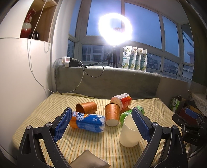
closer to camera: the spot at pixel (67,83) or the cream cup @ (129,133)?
the cream cup @ (129,133)
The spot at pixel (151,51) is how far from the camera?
around 46.0 in
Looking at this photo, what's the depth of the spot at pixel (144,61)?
around 26.2 in
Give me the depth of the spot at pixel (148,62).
around 49.6 in
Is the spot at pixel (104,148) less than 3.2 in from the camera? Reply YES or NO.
NO
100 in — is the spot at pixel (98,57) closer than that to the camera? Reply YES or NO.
YES
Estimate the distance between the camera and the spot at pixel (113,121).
around 10.8 in
